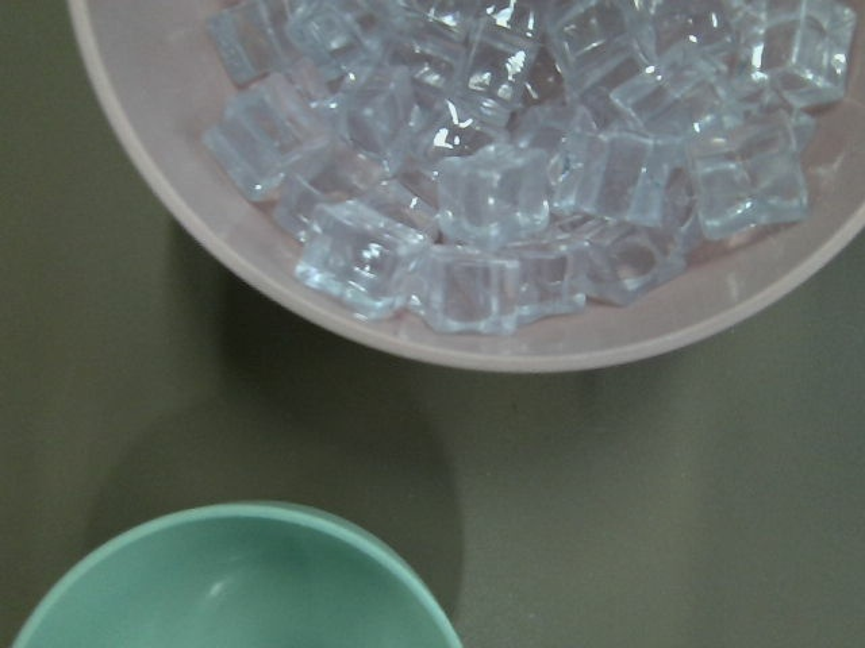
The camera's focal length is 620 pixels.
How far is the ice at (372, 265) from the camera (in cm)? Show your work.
Physical size ~ 2.5 cm
Endpoints: (311, 236), (405, 281)
Size in pixels = sqrt((405 - 311)**2 + (281 - 236)**2) = 104 px
Distance = focal length * physical size / size in pixels = 620 * 2.5 / 104 = 14.9 cm
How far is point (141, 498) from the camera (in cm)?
22.9
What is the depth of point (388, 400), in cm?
23.2
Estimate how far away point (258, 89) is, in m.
0.170
